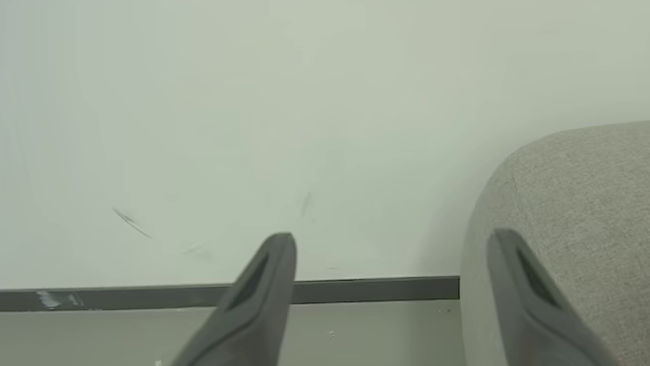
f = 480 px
Camera-to-surface at column 226, row 244 range?
(a) 26.5 inches
(b) 48.1 inches
(c) 87.5 inches
(d) 159.0 inches
a
hey which is further back, the surface at column 193, row 193 or the surface at column 325, row 88
(a) the surface at column 193, row 193
(b) the surface at column 325, row 88
a
Which object, the surface at column 482, row 70 or the surface at column 261, row 195, has more distance to the camera?
(a) the surface at column 482, row 70
(b) the surface at column 261, row 195
b
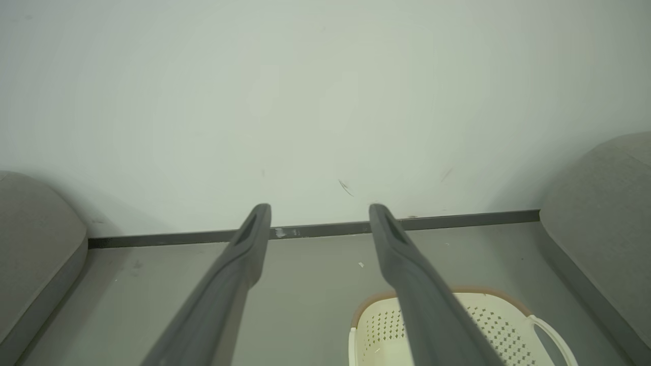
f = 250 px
Camera-to-basket at pixel column 499, row 324 range?
(a) 15.8 inches
(b) 33.5 inches
(c) 7.4 inches
(d) 71.1 inches
a
Which object, the surface at column 56, row 53 or the surface at column 555, row 297, has more distance to the camera?
(a) the surface at column 56, row 53
(b) the surface at column 555, row 297
b
